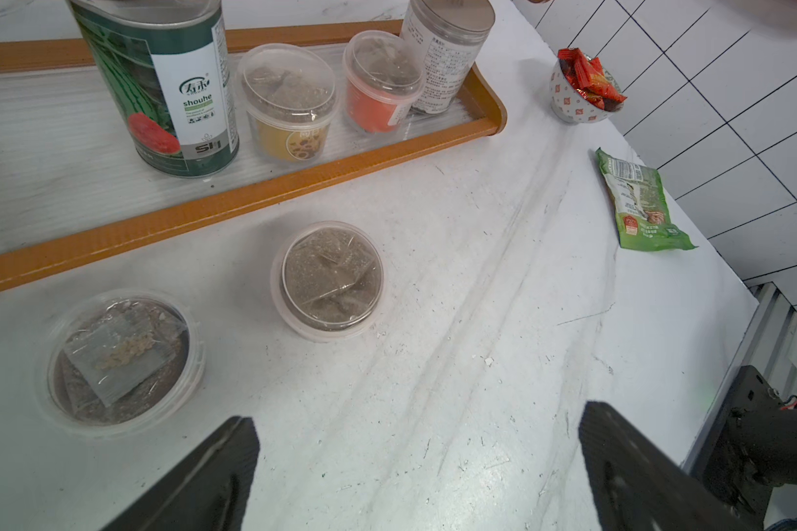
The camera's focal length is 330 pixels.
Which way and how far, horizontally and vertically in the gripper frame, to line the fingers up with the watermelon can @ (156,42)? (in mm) Left 125 millimeters, up 97 millimeters
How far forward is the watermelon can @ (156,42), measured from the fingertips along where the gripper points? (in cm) 13.5 centimeters
